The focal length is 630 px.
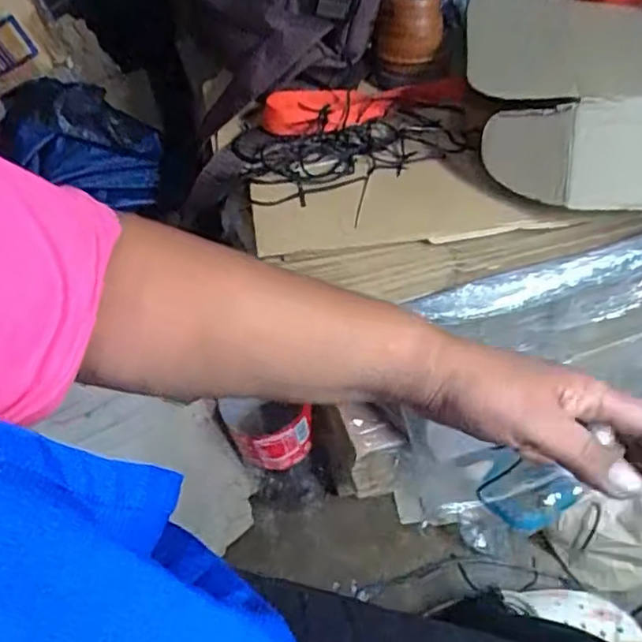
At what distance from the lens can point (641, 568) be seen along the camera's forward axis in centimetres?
68.5

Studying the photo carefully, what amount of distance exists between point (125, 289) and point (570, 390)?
229 millimetres

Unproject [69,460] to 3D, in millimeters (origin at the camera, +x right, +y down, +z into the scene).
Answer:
(-77, 43, 193)

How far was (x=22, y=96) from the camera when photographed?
0.53m

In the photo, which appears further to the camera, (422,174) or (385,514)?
(385,514)

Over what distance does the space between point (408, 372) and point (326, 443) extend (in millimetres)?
411

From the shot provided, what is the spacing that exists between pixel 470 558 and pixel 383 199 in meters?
0.48

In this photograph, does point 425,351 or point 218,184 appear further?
point 218,184

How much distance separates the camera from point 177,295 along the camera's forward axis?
0.31 m

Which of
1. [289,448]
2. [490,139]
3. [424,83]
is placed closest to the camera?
[490,139]

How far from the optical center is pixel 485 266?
454 mm

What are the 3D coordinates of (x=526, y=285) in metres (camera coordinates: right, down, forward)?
(0.146, -0.025, 0.446)

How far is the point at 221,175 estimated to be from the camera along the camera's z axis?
0.49 meters

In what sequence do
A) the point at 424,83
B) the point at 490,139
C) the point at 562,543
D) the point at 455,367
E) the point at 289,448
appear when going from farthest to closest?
the point at 562,543 → the point at 289,448 → the point at 424,83 → the point at 490,139 → the point at 455,367

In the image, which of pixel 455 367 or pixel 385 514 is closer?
pixel 455 367

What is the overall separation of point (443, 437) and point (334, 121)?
29.9cm

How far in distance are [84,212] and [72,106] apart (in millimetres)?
287

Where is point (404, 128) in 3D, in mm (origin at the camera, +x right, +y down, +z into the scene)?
(67, -155, 504)

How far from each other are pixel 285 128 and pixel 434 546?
52.7 centimetres

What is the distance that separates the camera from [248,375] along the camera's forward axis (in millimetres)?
337

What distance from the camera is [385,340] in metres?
0.32

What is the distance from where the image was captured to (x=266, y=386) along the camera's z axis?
341mm

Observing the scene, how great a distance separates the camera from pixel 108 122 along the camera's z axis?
55.2 centimetres
